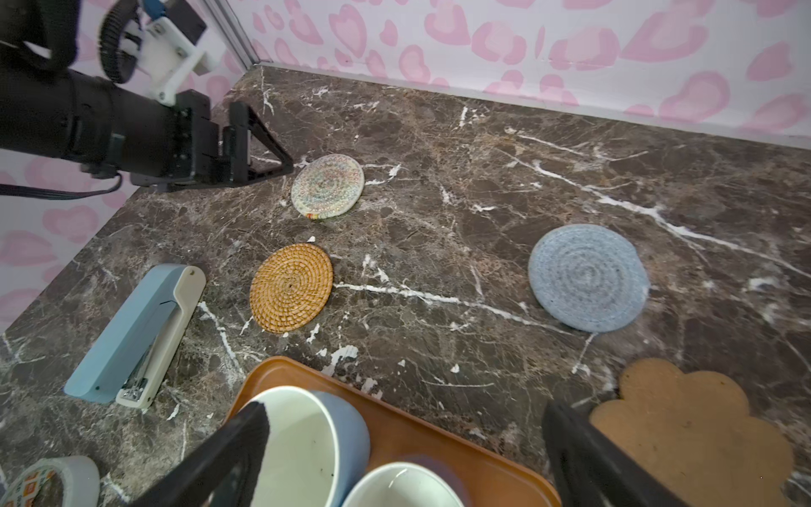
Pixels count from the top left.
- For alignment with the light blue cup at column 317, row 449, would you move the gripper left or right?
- Left.
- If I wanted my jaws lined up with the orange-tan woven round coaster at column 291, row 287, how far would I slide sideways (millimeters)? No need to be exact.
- 129 millimeters to the left.
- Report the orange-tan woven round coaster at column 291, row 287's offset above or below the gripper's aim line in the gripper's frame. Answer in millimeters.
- 100 millimeters down.
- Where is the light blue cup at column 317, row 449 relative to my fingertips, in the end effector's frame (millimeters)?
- 76 millimeters to the left, then 177 millimeters down, then 94 millimeters forward.
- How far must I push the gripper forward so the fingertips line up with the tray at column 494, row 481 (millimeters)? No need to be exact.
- 64 millimeters.
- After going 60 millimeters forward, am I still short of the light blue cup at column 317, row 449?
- Yep.
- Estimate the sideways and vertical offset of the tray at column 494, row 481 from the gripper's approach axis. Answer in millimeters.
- 75 millimeters to the right, then 167 millimeters down.
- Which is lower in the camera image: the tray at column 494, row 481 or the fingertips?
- The tray at column 494, row 481.
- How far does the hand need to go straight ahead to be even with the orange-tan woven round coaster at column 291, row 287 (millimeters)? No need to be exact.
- 226 millimeters.
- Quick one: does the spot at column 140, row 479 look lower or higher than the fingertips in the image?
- Lower.
